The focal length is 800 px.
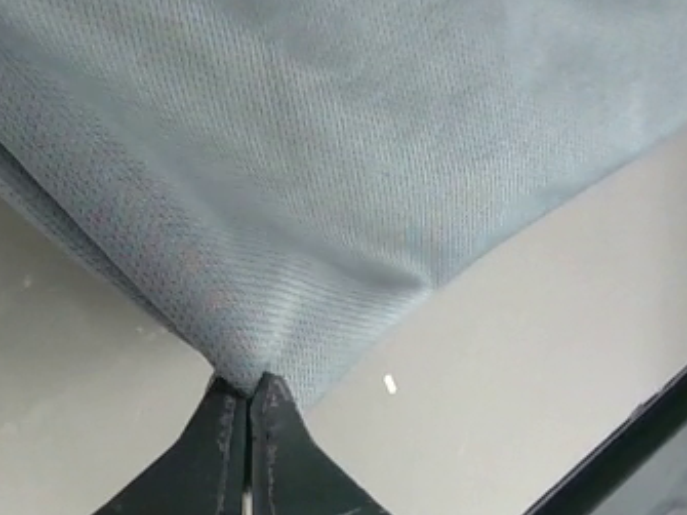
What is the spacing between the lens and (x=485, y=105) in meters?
0.198

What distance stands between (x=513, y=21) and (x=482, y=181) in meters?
0.039

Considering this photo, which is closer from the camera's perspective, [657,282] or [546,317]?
[546,317]

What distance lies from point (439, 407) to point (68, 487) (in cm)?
12.9

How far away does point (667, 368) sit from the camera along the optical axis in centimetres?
37.3

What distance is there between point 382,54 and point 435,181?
3.2 cm

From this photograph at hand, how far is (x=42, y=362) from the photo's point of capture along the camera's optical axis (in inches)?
6.29

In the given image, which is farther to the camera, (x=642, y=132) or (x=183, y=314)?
(x=642, y=132)

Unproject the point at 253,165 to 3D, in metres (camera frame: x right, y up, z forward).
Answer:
(-0.019, 0.019, 0.166)

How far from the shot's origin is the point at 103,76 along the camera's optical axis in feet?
0.467

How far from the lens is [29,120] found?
0.425 ft

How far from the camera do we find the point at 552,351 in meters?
0.299

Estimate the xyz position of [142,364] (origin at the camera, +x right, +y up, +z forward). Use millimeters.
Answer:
(-46, -24, 178)

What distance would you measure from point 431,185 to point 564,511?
23.4cm

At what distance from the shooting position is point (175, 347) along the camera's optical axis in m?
0.182

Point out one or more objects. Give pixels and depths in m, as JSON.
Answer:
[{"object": "grey cloth", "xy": [296, 68], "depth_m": 0.169}]

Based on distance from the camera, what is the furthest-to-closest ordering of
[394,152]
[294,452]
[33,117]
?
[394,152]
[33,117]
[294,452]

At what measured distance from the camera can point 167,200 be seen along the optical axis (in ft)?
0.461
